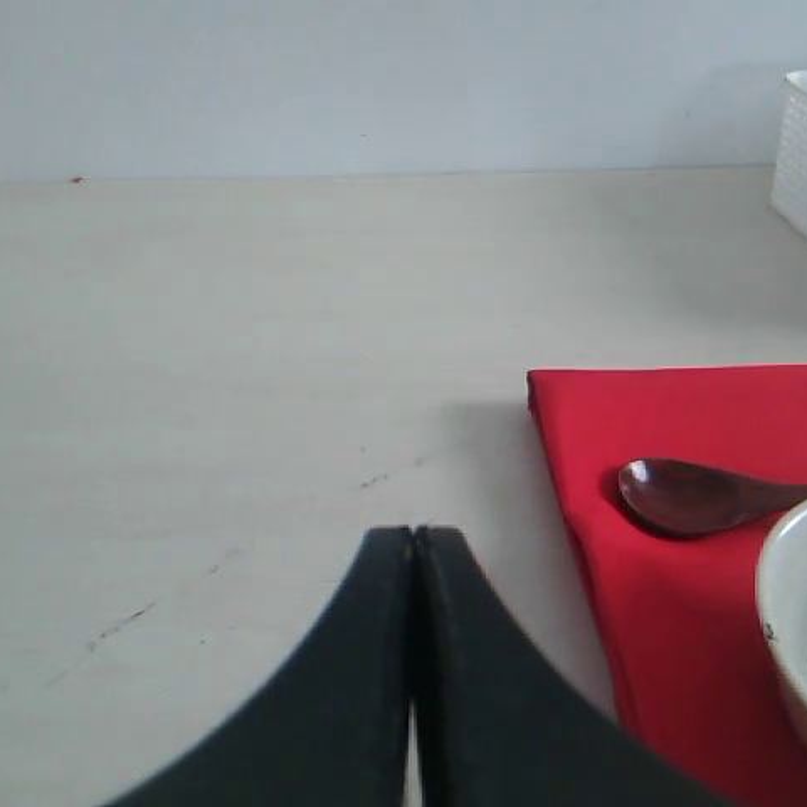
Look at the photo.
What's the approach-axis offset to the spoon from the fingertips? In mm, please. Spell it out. Two hundred seven millimetres
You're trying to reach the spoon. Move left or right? Right
